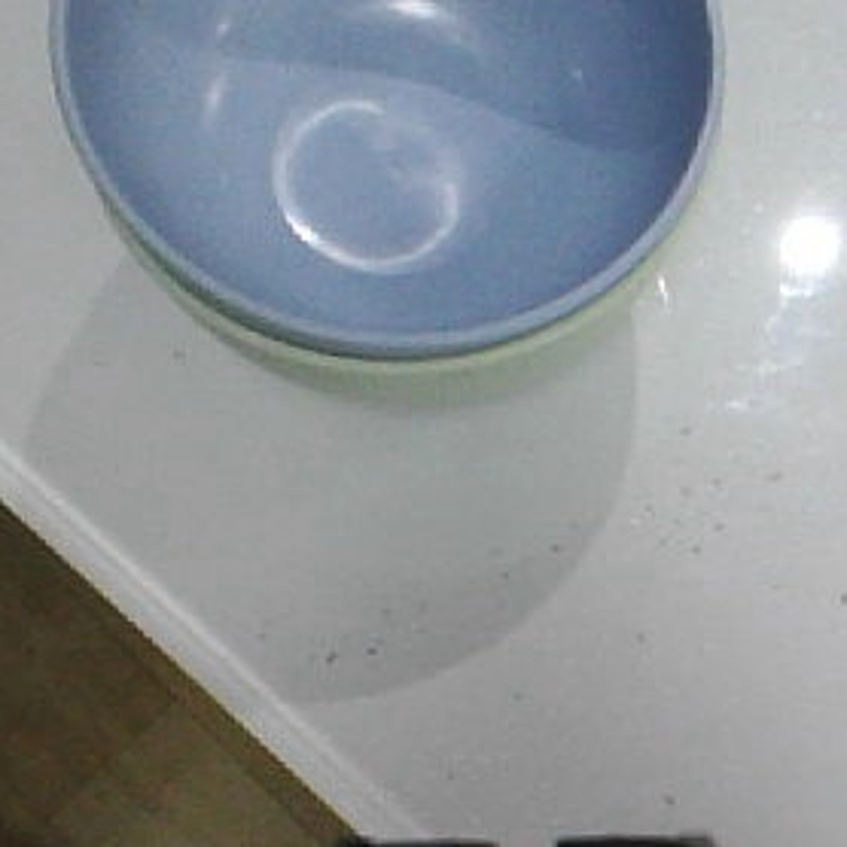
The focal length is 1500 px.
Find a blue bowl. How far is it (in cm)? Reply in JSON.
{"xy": [391, 99], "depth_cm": 36.7}
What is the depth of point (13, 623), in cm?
114.0
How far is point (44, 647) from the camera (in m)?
1.133
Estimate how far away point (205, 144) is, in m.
0.342
